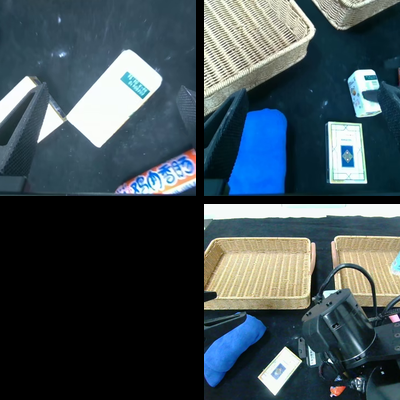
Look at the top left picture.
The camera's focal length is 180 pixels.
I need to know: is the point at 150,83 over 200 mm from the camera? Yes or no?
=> no
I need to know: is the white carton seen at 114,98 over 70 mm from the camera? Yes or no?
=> yes
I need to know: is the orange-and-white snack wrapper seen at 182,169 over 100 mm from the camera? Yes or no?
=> yes
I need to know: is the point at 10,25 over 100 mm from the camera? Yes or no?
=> yes
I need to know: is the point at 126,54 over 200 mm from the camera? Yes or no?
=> no
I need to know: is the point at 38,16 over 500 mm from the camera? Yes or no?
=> no
